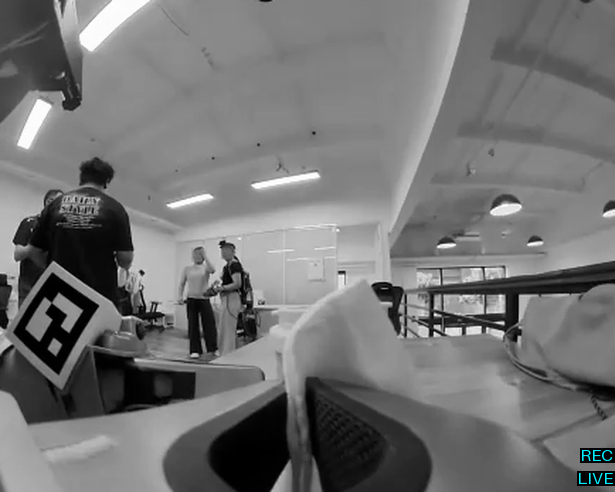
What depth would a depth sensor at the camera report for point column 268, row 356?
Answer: 0.63 m
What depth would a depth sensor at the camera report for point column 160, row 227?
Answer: 5.18 m
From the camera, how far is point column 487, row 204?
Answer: 5.20 m
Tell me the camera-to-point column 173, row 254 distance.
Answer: 5.44 m
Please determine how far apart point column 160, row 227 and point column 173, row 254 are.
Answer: 0.83 m
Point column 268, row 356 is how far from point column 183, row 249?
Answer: 5.75 m
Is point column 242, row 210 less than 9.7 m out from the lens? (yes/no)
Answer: yes
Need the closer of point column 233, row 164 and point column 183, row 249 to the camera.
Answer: point column 233, row 164
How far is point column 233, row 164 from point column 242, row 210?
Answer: 1.20 m
